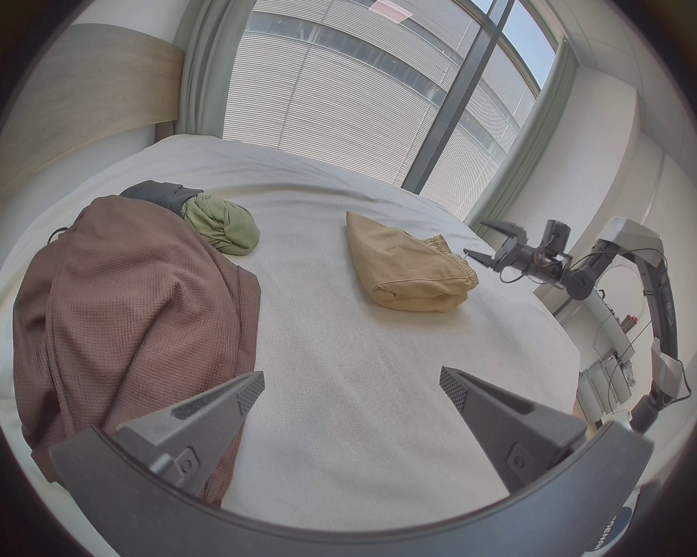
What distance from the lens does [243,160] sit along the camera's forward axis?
1.752 feet

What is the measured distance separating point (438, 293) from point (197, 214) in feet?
1.224

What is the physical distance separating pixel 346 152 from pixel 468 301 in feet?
3.879

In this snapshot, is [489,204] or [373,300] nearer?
[373,300]

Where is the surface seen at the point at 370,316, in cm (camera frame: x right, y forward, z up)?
(3.0, 25.3, -5.0)

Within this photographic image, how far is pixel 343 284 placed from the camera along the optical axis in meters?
0.278

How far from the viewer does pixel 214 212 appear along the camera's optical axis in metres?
0.221

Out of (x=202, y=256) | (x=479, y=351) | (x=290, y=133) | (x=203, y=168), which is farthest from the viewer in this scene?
(x=290, y=133)

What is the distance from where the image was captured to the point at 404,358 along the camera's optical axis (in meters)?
0.222

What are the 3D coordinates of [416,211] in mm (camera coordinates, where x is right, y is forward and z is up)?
(320, 825, 320)

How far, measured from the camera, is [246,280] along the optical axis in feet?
0.683

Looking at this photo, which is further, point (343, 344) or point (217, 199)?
point (217, 199)

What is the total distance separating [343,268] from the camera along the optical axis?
0.304m

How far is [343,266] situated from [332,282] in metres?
0.044

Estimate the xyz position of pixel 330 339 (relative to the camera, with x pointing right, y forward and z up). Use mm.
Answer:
(-20, 207, -68)

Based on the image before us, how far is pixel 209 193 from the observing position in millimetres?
302

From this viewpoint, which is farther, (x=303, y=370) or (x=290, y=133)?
(x=290, y=133)

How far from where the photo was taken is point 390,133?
3.517 ft

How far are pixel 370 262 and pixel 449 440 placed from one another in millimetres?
251

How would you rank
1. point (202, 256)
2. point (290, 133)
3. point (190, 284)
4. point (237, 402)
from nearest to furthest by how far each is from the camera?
1. point (237, 402)
2. point (190, 284)
3. point (202, 256)
4. point (290, 133)

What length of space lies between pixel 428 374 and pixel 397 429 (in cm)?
8.7

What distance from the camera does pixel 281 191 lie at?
16.83 inches

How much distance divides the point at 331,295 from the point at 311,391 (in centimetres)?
12.9
